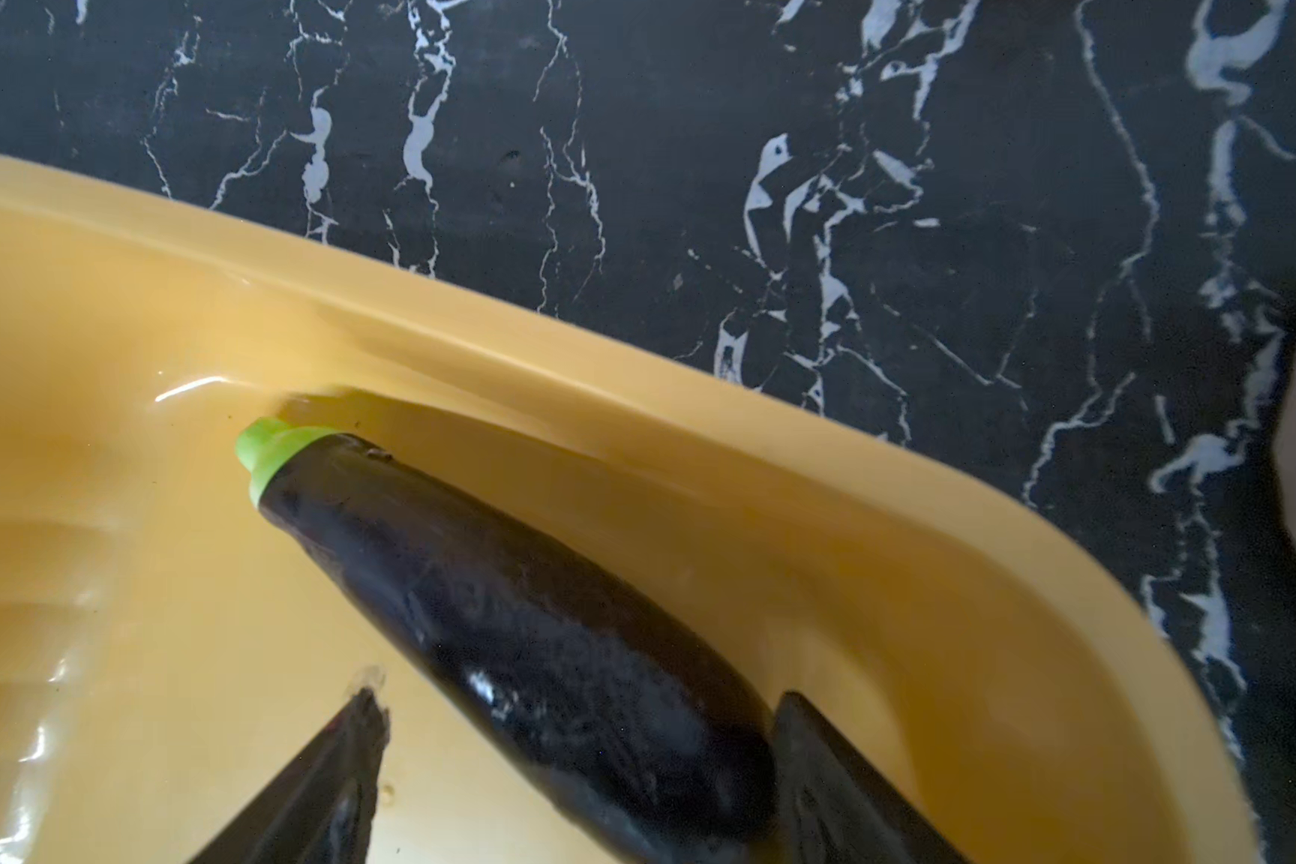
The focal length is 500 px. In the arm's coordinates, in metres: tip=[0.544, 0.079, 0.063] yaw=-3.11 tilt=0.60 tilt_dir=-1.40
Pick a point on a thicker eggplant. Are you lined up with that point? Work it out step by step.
Thicker eggplant: at (611, 703)
Where the gripper would land if lowered vertically: (582, 721)
Error right in the picture ≈ 0.005 m
Error up in the picture ≈ 0.008 m
Picture right, in the arm's axes = (cos(yaw), sin(yaw)) = (cos(-3.11), sin(-3.11)) = (-1.000, -0.032)
Picture up, in the arm's axes = (-sin(yaw), cos(yaw)) = (0.032, -1.000)
Move = error right × picture right + error up × picture up = 0.005 × (-1.000, -0.032) + 0.008 × (0.032, -1.000) = (-0.005, -0.008) m
New position = tip + move = (0.544, 0.079) + (-0.005, -0.008) = (0.539, 0.071) m
Length of the move = √((-0.005)² + (-0.008)²) = 0.009 m
Lined up (within 0.02 m)? 0.009 < 0.02, so yes
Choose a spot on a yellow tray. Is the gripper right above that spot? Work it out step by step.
Yellow tray: at (121, 647)
Where the gripper would land if lowered vertically: (582, 721)
Error right in the picture ≈ -0.136 m
Error up in the picture ≈ -0.003 m
Picture right, in the arm's axes = (cos(yaw), sin(yaw)) = (cos(-3.11), sin(-3.11)) = (-1.000, -0.032)
Picture up, in the arm's axes = (-sin(yaw), cos(yaw)) = (0.032, -1.000)
Move = error right × picture right + error up × picture up = -0.136 × (-1.000, -0.032) + (-0.003) × (0.032, -1.000) = (0.136, 0.007) m
New position = tip + move = (0.544, 0.079) + (0.136, 0.007) = (0.680, 0.086) m
Length of the move = √(0.136² + 0.007²) = 0.136 m
Lined up (within 0.02 m)? 0.136 ≥ 0.02, so no
